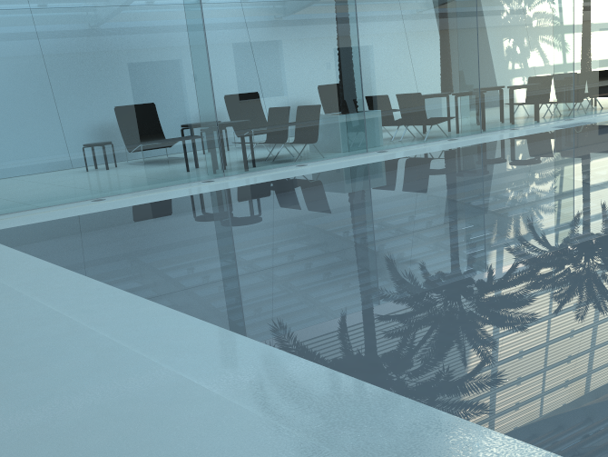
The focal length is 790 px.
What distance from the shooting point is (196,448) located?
292 cm

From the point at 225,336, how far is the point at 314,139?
29.9 ft

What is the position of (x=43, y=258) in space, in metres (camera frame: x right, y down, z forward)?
(-2.41, 0.29, 7.43)

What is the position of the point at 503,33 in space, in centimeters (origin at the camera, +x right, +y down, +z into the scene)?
(380, -368, 1558)

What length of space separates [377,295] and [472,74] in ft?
36.4

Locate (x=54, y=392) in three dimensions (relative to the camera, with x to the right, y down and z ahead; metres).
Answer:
(-1.17, 0.77, 3.70)

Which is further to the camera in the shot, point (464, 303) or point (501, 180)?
point (501, 180)

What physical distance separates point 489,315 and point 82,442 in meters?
2.29

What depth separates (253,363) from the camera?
3897 mm

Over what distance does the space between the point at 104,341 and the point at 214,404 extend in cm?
134

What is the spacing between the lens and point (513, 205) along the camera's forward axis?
7.63 metres

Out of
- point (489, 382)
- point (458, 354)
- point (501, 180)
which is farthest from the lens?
point (501, 180)

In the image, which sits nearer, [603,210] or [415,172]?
[603,210]

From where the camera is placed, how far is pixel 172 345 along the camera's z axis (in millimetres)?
4312

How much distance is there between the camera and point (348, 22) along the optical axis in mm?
13475

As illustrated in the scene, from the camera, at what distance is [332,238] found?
6.95 meters

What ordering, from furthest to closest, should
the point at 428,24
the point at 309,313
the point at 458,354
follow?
the point at 428,24 > the point at 309,313 > the point at 458,354

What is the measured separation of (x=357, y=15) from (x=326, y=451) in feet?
38.2

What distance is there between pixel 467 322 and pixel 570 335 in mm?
581

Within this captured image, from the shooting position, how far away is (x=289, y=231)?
7511mm

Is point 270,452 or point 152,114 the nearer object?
point 270,452

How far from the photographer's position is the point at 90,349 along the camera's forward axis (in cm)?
432

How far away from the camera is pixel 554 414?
9.76 feet
